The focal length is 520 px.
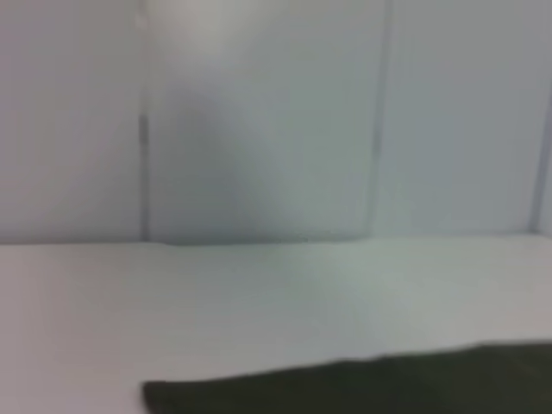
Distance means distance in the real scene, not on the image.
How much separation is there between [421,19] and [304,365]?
2.126ft

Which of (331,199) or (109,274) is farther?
(331,199)

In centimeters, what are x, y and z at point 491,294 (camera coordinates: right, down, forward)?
(30.0, 11.4, 71.9)

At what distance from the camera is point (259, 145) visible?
84.4 centimetres

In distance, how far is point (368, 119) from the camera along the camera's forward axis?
89.7cm

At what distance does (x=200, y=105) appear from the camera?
2.631 ft

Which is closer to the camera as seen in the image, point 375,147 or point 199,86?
point 199,86

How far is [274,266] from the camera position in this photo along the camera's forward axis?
758 millimetres

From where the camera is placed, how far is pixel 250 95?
2.695 ft

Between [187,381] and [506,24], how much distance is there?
849 mm

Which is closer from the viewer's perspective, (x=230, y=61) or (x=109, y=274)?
(x=109, y=274)

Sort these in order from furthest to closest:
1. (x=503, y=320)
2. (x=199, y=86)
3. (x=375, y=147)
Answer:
(x=375, y=147)
(x=199, y=86)
(x=503, y=320)

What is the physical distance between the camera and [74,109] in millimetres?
755

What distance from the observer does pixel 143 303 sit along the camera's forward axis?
0.61m

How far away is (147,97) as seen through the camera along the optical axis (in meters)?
0.78

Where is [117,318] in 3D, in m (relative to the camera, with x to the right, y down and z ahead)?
(-0.164, 0.116, 0.569)

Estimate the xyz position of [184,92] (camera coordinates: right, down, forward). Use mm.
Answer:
(-129, -177, 790)

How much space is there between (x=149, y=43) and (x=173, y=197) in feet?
0.76

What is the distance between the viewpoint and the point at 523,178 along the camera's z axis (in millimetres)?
1046

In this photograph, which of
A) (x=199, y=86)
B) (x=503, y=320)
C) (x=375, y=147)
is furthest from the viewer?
(x=375, y=147)

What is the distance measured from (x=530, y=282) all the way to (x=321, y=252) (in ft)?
1.01

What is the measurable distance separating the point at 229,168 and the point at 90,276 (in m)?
0.28

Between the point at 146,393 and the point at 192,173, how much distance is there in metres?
0.44
